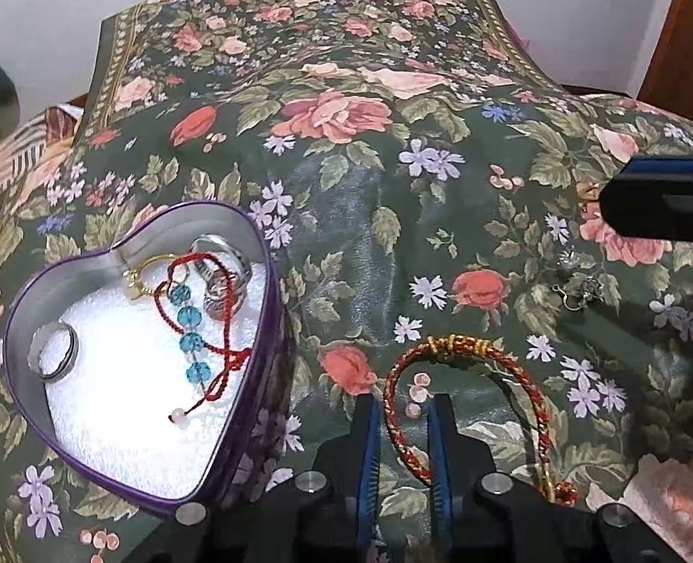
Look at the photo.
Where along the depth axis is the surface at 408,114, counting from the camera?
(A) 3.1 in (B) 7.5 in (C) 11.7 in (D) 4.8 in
(B)
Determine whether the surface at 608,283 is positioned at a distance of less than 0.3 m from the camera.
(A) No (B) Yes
(B)
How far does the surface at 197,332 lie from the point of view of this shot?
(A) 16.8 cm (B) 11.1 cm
(B)
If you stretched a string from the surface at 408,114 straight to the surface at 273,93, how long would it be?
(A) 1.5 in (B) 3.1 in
(B)
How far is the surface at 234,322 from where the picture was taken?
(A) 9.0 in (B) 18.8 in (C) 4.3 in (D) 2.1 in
(C)
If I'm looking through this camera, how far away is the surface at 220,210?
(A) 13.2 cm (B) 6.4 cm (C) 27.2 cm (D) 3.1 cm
(A)
